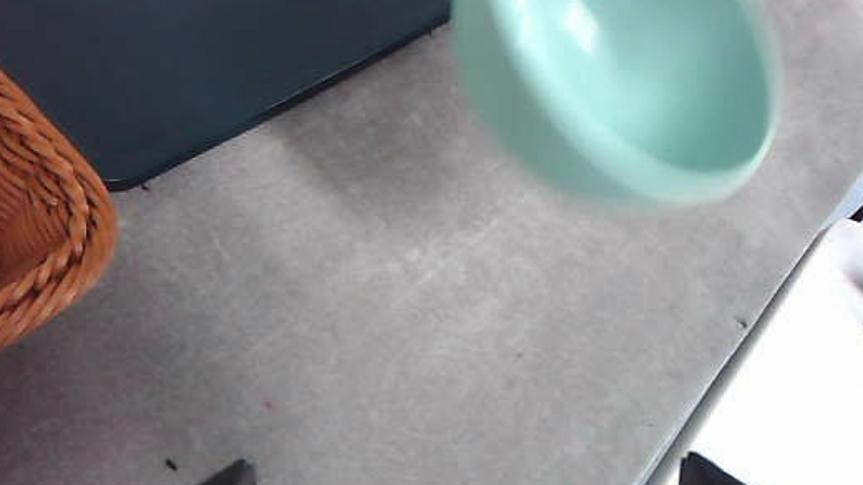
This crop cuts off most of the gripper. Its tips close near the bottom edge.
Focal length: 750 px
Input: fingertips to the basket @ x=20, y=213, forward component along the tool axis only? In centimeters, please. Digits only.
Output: 15.4
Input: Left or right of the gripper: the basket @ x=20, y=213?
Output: left
